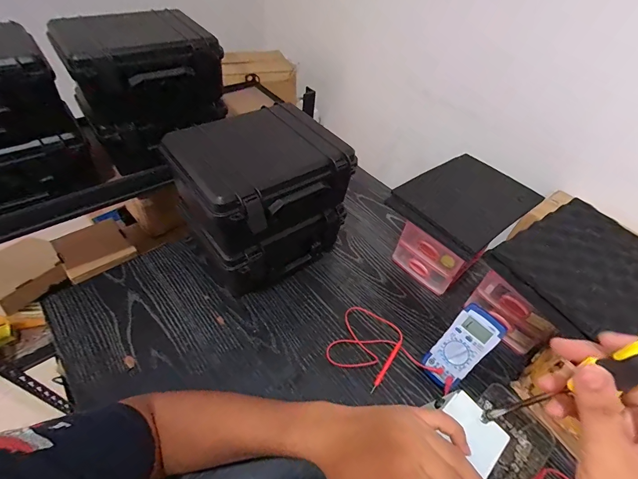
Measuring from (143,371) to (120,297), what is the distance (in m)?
0.152

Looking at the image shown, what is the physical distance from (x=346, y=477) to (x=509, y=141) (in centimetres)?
140.5

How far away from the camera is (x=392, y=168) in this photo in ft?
5.136

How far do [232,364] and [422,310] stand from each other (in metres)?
0.368

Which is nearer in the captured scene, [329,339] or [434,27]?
[329,339]

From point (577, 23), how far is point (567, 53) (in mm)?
84

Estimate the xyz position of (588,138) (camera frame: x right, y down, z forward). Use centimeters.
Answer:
(94.3, -35.3, 115.3)

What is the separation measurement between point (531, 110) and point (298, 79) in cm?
94.6

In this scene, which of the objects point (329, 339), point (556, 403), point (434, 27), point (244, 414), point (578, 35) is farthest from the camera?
point (434, 27)

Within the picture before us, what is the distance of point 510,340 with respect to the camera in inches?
23.90

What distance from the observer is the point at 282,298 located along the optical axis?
63.4cm

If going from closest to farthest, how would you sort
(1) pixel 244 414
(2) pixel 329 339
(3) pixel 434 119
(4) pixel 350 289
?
(1) pixel 244 414 → (2) pixel 329 339 → (4) pixel 350 289 → (3) pixel 434 119

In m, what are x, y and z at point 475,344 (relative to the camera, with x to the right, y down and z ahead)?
(0.249, 0.167, 0.523)

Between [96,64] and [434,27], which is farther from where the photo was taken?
[434,27]

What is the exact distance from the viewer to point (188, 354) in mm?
551

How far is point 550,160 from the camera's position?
4.072 feet

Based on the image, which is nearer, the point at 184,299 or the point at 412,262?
the point at 184,299

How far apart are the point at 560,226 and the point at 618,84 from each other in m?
0.858

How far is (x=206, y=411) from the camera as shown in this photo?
1.267 feet

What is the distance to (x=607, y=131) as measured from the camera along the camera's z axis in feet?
3.659

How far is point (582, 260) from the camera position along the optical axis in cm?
52.5

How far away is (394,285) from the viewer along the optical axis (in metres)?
0.683

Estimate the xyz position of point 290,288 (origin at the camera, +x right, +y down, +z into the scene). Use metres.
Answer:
(-0.057, 0.096, 0.655)
